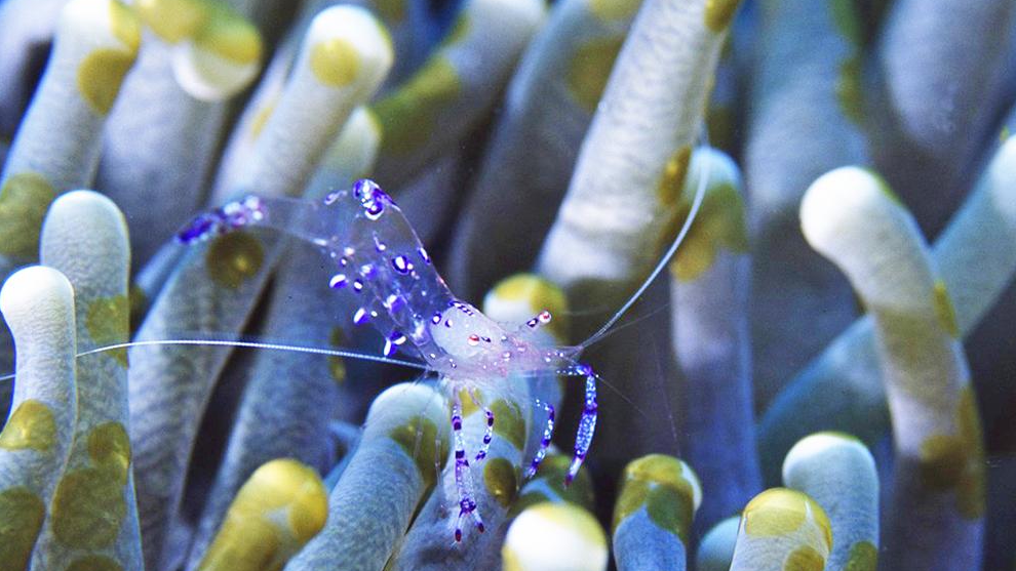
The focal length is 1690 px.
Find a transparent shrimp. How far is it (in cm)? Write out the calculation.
Position in the image: (415, 313)
Edges: (245, 198), (585, 452)
Size in pixels = √((585 - 245)² + (452 - 198)²) = 424 px
True size ≈ 2.0 cm
Depth = focal length · true size / size in pixels = 1690 · 2.0 / 424 = 8.0 cm
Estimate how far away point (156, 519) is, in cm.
7.1
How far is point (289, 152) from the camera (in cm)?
7.9
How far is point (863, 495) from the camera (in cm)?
6.8
